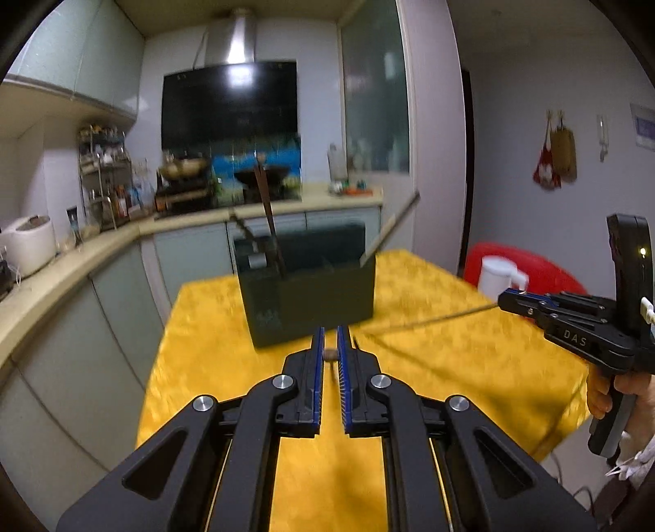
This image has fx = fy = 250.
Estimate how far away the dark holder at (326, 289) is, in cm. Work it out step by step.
Real size ~ 20.5 cm
Opposite edges: (241, 293), (374, 274)
Apparent size = sqrt((374 - 241)**2 + (293 - 274)**2) = 134 px
Depth = focal length * real size / apparent size = 250 * 20.5 / 134 = 38.2 cm
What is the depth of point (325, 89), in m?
1.396
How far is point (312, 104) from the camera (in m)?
1.418
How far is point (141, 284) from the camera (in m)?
0.931
